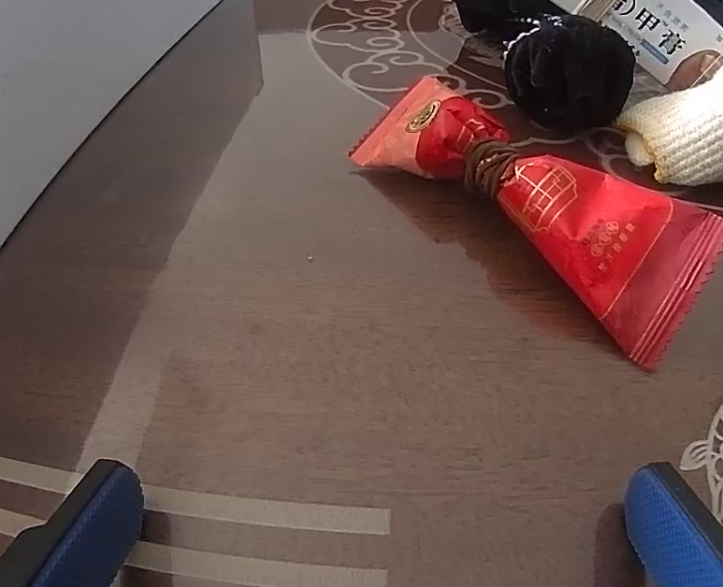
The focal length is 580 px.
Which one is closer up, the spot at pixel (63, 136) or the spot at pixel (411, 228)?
Of the spot at pixel (63, 136) and the spot at pixel (411, 228), the shallower in depth is the spot at pixel (411, 228).
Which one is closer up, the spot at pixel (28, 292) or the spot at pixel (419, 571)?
Of the spot at pixel (28, 292) and the spot at pixel (419, 571), the shallower in depth is the spot at pixel (419, 571).
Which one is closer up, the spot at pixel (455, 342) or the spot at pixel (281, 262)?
Of the spot at pixel (455, 342) and the spot at pixel (281, 262), the shallower in depth is the spot at pixel (455, 342).
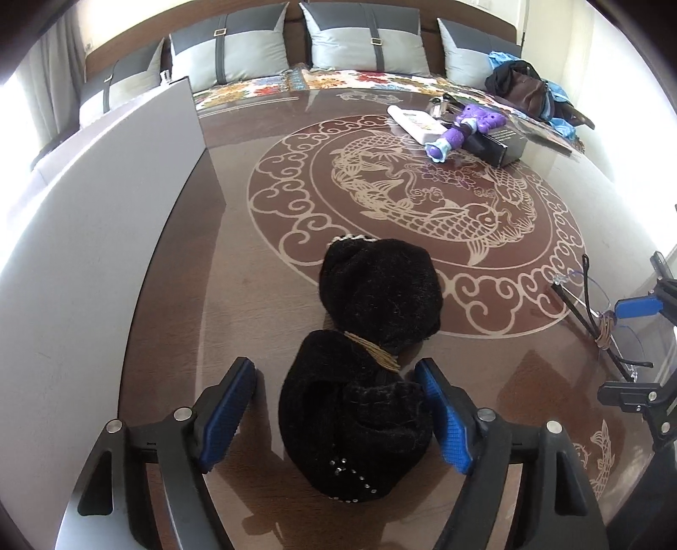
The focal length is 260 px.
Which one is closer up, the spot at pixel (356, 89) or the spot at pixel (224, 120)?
Of the spot at pixel (356, 89) and the spot at pixel (224, 120), the shallower in depth is the spot at pixel (224, 120).
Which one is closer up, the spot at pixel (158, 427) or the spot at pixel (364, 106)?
Of the spot at pixel (158, 427) and the spot at pixel (364, 106), the shallower in depth is the spot at pixel (158, 427).
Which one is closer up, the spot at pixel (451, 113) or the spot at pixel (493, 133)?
Of the spot at pixel (451, 113) and the spot at pixel (493, 133), the shallower in depth is the spot at pixel (493, 133).
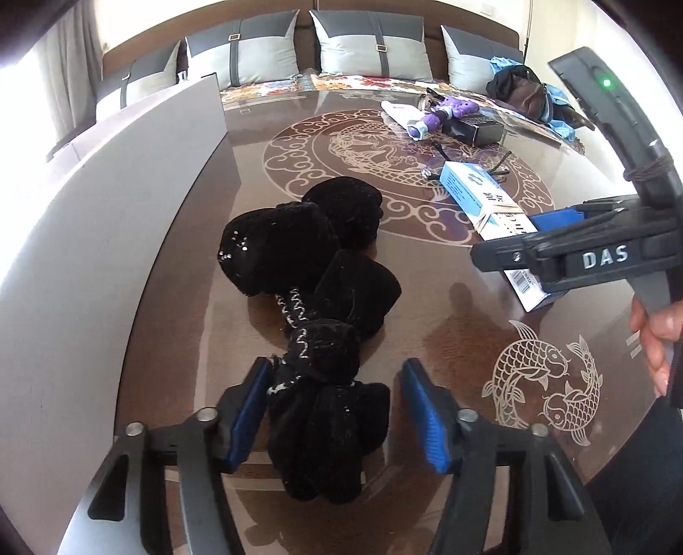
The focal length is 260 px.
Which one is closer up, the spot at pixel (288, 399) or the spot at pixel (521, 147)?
Of the spot at pixel (288, 399) and the spot at pixel (521, 147), the shallower in depth is the spot at pixel (288, 399).
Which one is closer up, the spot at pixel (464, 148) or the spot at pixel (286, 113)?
Of the spot at pixel (464, 148) and the spot at pixel (286, 113), the shallower in depth is the spot at pixel (464, 148).
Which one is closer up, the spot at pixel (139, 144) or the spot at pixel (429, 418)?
Of the spot at pixel (139, 144) and the spot at pixel (429, 418), the shallower in depth is the spot at pixel (429, 418).
